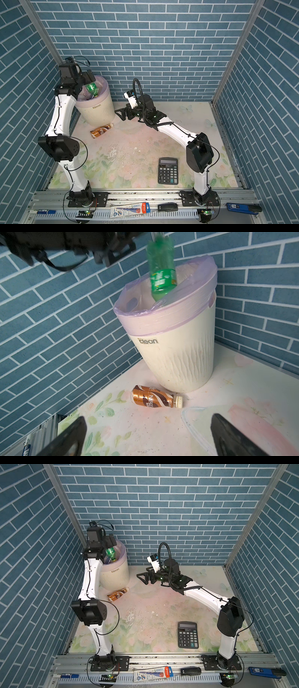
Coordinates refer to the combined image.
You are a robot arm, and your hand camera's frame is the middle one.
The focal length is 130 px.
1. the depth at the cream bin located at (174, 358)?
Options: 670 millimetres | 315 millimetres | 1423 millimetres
315 millimetres
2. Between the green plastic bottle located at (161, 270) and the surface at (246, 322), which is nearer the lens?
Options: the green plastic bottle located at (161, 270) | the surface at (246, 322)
the green plastic bottle located at (161, 270)
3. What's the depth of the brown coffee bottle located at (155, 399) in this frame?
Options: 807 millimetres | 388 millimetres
388 millimetres
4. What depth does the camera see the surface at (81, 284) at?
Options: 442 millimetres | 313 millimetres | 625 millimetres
442 millimetres
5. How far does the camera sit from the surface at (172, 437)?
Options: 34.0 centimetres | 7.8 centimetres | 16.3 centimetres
34.0 centimetres
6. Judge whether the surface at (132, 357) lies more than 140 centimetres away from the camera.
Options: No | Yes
No
